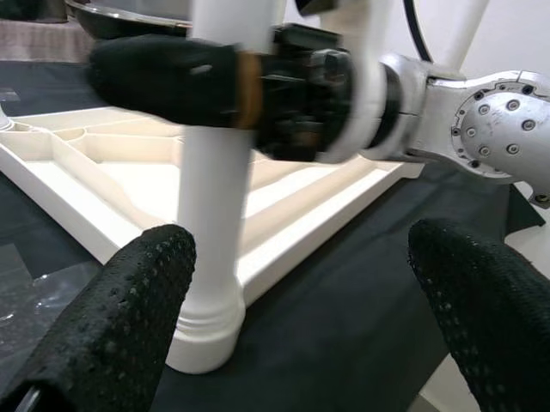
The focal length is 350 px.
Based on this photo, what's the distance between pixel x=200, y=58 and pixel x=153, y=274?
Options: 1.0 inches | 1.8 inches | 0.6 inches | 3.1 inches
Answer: 3.1 inches
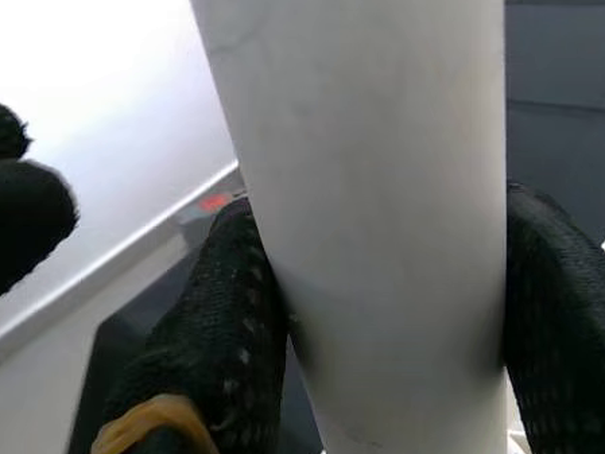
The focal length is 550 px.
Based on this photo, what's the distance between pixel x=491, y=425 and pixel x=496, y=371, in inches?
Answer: 0.5 inches
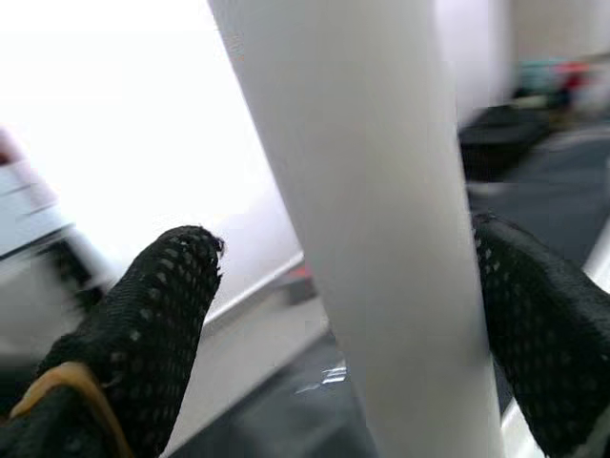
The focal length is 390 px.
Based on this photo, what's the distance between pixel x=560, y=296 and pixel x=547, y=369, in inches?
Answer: 0.5 inches
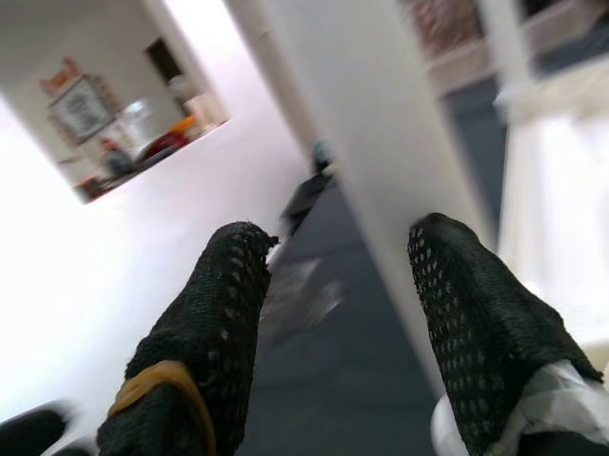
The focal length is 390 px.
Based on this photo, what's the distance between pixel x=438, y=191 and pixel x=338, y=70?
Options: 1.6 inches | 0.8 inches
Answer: 1.6 inches
